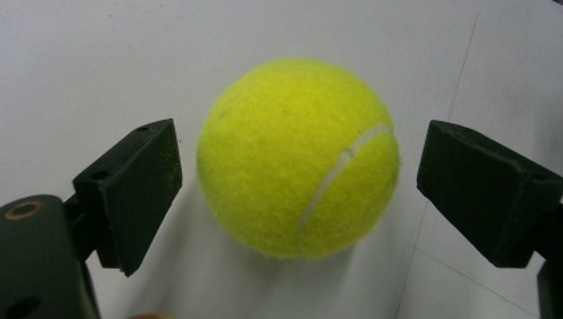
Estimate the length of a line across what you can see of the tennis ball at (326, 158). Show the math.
Physical size: about 5.8 cm
Endpoints: (197, 158), (399, 158)
Apparent size = 399 - 197 = 202 px
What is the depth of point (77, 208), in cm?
6.5
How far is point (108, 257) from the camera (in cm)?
6.8
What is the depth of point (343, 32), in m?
0.178
